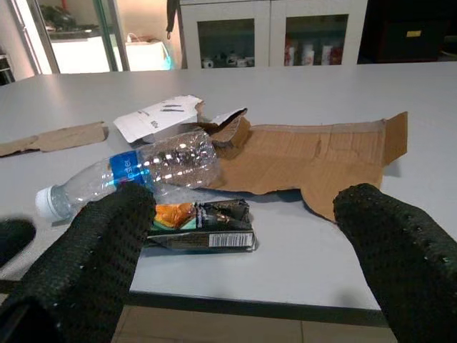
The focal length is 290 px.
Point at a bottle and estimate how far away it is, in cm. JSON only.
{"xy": [170, 166], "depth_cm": 24.7}
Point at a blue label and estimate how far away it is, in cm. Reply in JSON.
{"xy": [126, 168], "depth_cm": 23.6}
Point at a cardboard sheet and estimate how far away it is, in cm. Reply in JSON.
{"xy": [319, 161], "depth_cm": 29.4}
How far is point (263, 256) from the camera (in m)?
0.200
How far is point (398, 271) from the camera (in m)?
0.070
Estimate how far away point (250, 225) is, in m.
0.205
